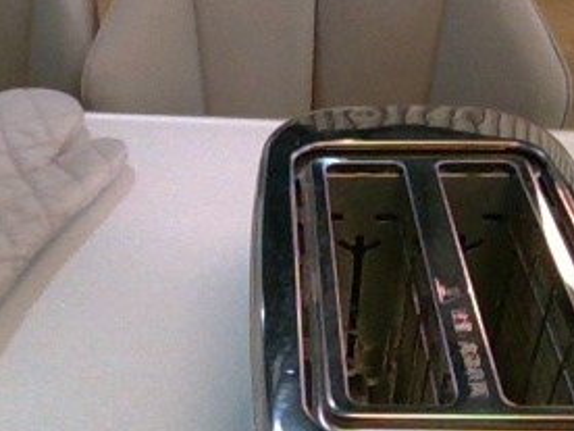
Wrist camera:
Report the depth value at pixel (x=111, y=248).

63.0 centimeters

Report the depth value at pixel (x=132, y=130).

76.6 centimeters

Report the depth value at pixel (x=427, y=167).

39.8 centimeters

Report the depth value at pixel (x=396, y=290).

42.2 centimeters

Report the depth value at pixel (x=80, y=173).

65.8 centimeters

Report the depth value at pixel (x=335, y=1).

89.7 centimeters

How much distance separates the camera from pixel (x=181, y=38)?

86.9 centimeters

